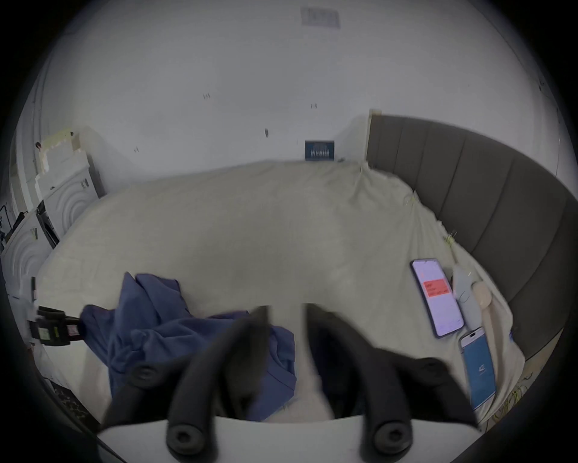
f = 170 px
Estimate depth: the spot at pixel (x=204, y=116). [millimeters] Roughly is fine.
=> 777 millimeters
What's the camera's distance to the spot at pixel (x=321, y=88) (millimeters)? Roughly is fine.
=> 722 millimeters
is the camera less than 580 millimeters away from the spot at pixel (x=404, y=256)
(Y/N)
=> Y
Which one is deeper in the image, the spot at pixel (x=211, y=227) or the spot at pixel (x=373, y=130)?
=> the spot at pixel (x=373, y=130)
Measure the spot at pixel (x=291, y=129) to the spot at pixel (x=373, y=130), straight line. [millimeters] Roughly is fine.
=> 457 millimeters
